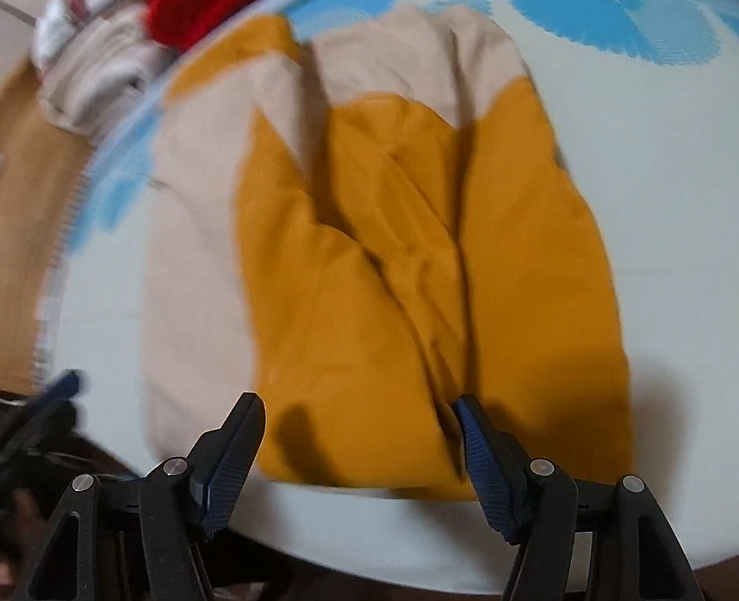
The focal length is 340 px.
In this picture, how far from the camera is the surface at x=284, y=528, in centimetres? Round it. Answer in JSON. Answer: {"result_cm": 22}
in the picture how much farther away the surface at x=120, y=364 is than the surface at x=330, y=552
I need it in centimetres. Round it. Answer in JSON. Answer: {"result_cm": 19}
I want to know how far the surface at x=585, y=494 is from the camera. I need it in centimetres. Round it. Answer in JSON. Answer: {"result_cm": 6}
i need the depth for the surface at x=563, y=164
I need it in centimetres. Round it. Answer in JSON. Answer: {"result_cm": 20}
